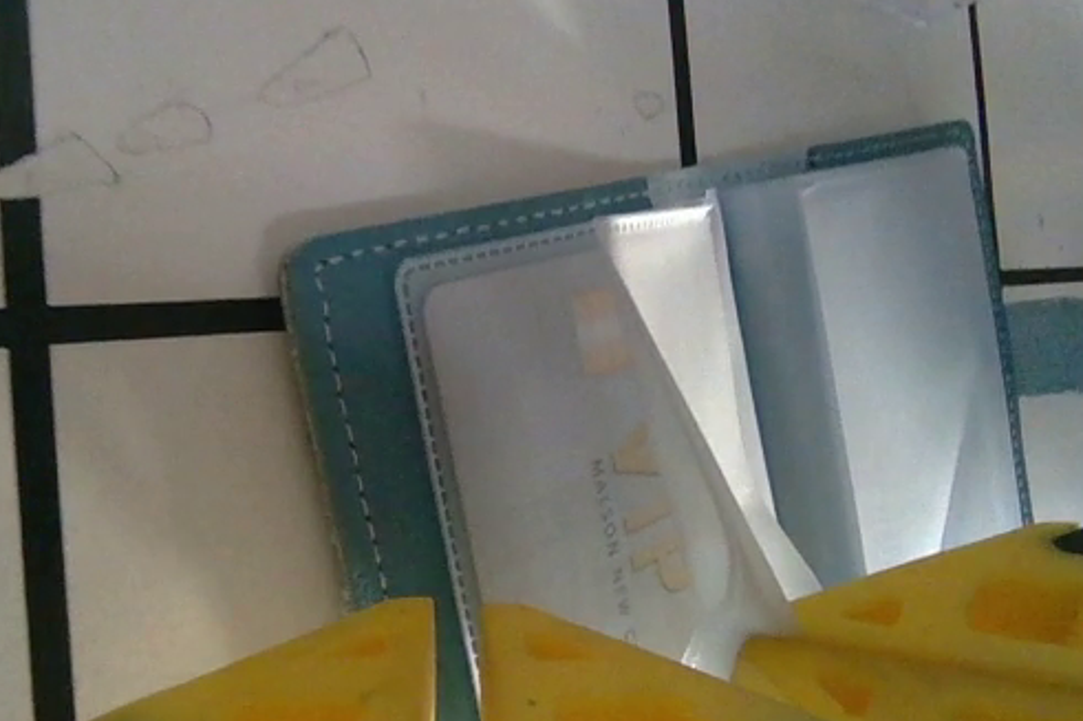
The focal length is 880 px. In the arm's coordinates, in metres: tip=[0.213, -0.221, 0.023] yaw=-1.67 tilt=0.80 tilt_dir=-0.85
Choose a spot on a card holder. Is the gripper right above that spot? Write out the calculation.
Card holder: at (340, 455)
Going straight down, the gripper lands at: (380, 615)
Offset right in the image ≈ -0.007 m
Offset up in the image ≈ 0.020 m
Image right, in the arm's axes = (cos(yaw), sin(yaw)) = (cos(-1.67), sin(-1.67)) = (-0.099, -0.995)
Image up, in the arm's axes = (-sin(yaw), cos(yaw)) = (0.995, -0.099)
Move = offset right · image right + offset up · image up = -0.007 · (-0.099, -0.995) + 0.020 · (0.995, -0.099) = (0.021, 0.005) m
New position = tip + move = (0.213, -0.221) + (0.021, 0.005) = (0.234, -0.216) m
Length of the move = √(0.021² + 0.005²) = 0.022 m
Lined up (within 0.02 m)? 0.022 ≥ 0.02, so no
